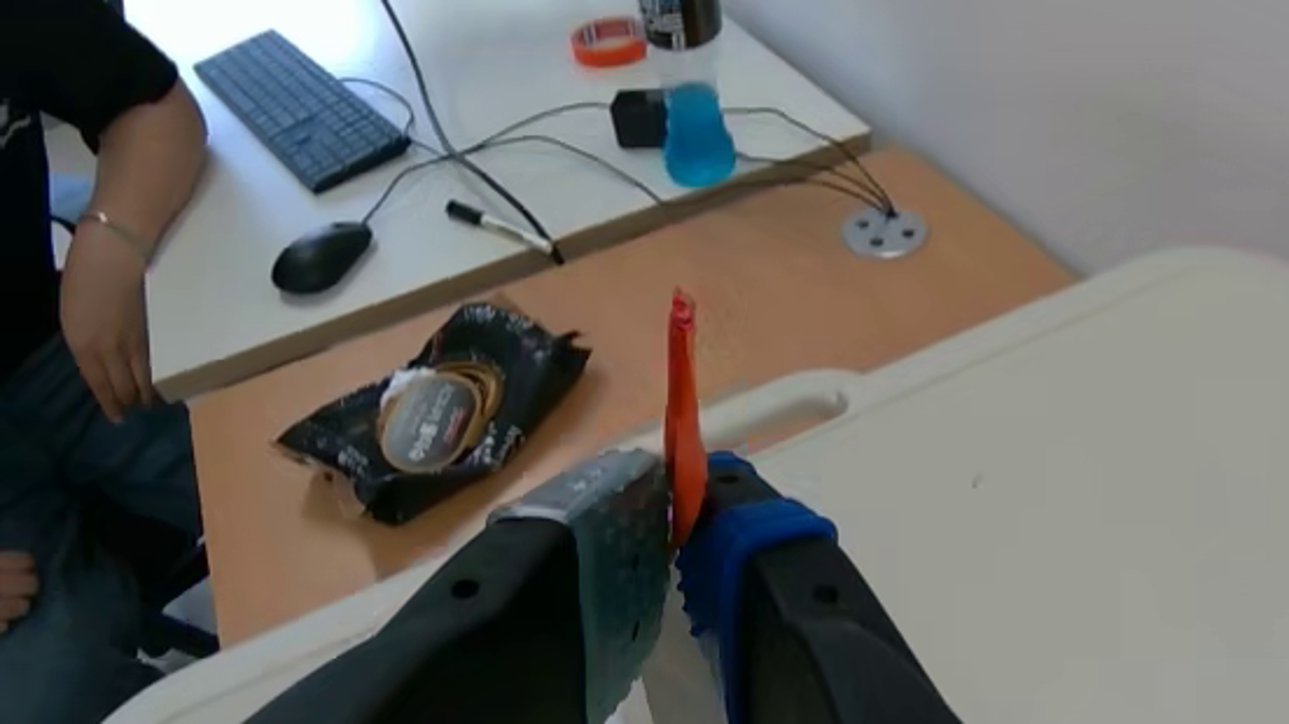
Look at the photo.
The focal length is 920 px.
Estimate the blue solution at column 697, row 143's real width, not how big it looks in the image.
approximately 60 mm
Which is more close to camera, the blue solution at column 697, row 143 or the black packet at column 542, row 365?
the black packet
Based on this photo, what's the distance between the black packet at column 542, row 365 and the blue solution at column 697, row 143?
approximately 309 mm
